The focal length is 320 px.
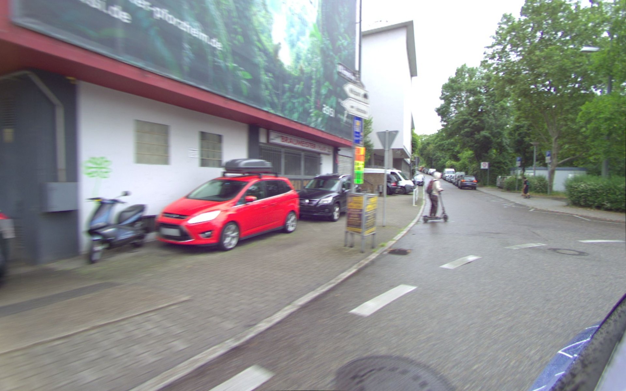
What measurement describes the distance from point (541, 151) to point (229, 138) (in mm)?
30995

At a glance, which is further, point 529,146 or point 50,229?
point 529,146

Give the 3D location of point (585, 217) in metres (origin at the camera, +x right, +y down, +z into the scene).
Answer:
(12.16, 1.08, 14.23)

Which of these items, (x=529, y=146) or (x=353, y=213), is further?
(x=529, y=146)

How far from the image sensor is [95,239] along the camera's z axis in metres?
5.75

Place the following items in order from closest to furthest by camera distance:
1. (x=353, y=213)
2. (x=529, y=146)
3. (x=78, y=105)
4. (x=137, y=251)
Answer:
(x=78, y=105), (x=137, y=251), (x=353, y=213), (x=529, y=146)

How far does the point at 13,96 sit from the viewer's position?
592 centimetres

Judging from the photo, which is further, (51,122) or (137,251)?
(137,251)

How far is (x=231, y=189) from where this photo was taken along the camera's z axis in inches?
362

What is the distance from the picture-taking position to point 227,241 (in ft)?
22.8

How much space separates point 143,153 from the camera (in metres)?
7.69

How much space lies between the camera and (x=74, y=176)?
6186 millimetres

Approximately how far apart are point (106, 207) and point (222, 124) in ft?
15.2

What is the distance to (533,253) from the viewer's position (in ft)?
23.3

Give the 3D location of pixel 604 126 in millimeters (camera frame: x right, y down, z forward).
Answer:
(16436, -3507, 17974)

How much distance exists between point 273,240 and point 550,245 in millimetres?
6975

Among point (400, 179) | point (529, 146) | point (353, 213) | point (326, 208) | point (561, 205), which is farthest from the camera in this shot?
point (529, 146)

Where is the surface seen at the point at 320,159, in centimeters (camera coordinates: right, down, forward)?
(57, -161, 1686)

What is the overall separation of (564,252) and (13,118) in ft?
38.2

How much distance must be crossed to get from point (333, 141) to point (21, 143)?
12.5 metres

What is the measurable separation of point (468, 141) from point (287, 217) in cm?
4402

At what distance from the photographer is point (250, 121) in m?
10.7

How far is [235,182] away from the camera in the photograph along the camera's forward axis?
8243 mm
